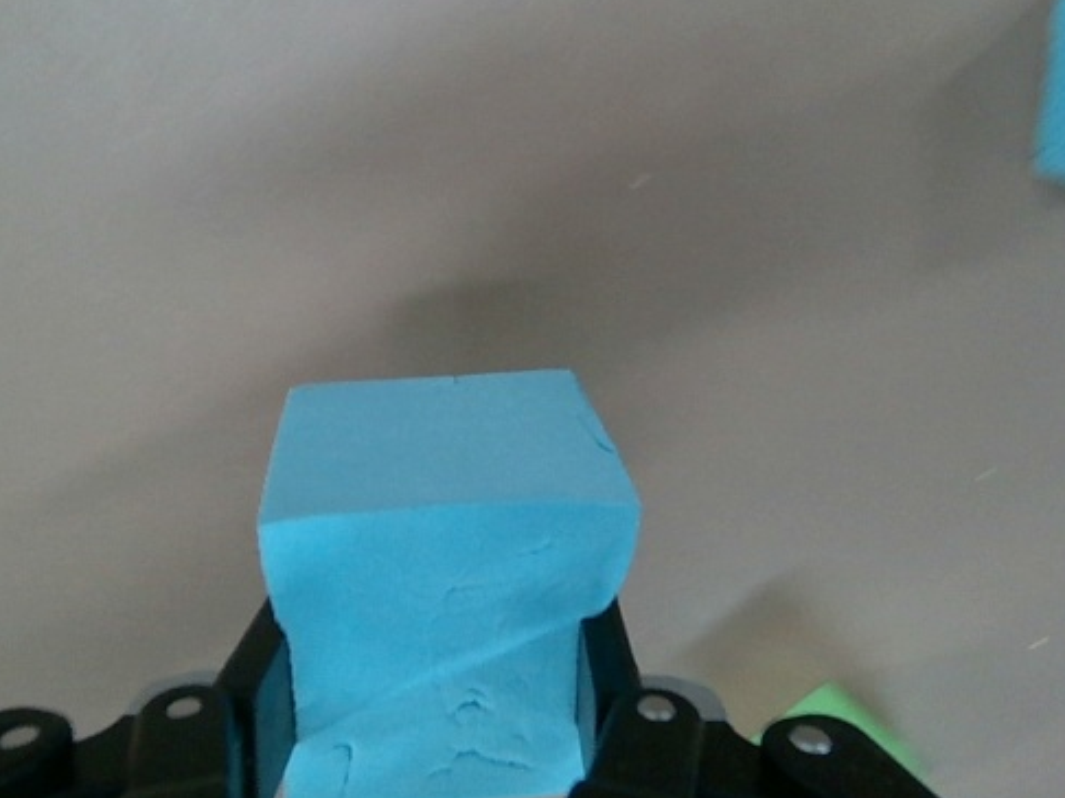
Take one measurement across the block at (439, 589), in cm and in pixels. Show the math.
True size: about 5.6 cm
Opposite edges: (274, 606), (625, 571)
Apparent size = sqrt((625 - 274)^2 + (606 - 571)^2) = 353 px
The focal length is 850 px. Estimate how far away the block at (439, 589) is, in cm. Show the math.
Distance = focal length * true size / apparent size = 850 * 5.6 / 353 = 13.5 cm
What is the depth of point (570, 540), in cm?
13.3
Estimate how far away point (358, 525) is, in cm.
12.9
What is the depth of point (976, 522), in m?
0.337
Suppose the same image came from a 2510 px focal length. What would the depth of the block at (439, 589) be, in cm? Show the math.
Distance = focal length * true size / apparent size = 2510 * 5.6 / 353 = 39.8 cm
